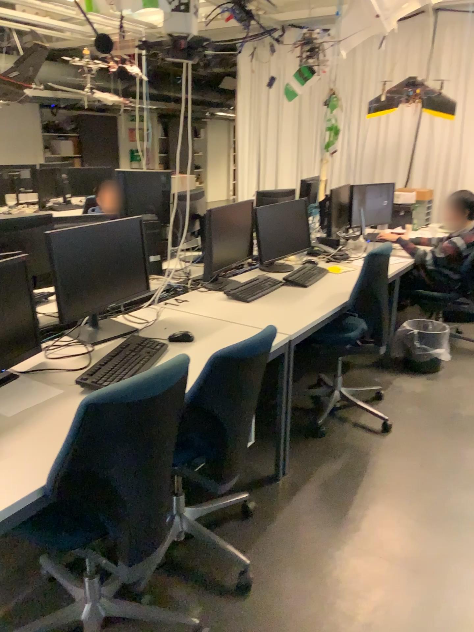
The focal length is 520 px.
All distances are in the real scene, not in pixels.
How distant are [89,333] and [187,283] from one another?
993 mm

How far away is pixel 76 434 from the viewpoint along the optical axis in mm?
1186

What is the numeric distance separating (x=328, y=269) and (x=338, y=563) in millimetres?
1926

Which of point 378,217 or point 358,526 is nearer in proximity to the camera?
point 358,526

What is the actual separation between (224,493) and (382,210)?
324cm

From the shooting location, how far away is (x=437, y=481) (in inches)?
98.2

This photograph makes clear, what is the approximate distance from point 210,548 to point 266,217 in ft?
6.67

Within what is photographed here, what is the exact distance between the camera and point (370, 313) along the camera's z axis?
2830 mm

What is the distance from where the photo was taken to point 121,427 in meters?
1.24

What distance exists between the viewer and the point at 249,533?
216 cm

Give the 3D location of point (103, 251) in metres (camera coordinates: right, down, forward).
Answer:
(-0.56, -0.24, 2.22)

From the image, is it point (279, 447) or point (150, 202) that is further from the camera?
point (150, 202)

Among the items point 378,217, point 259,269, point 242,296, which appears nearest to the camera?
point 242,296

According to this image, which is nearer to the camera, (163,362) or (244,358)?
(163,362)

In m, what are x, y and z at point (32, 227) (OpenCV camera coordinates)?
(-0.92, -0.37, 2.36)

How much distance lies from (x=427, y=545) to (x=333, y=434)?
2.86 ft

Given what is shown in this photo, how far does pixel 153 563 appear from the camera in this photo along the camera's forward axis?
5.00 feet

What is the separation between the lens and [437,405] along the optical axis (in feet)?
10.7

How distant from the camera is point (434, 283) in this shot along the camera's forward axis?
4.01 meters

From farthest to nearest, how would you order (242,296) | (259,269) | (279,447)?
(259,269), (242,296), (279,447)

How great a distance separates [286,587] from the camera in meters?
1.89

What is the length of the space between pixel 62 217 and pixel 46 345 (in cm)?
76

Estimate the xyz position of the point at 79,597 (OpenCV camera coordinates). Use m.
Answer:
(-0.51, 0.93, 1.69)
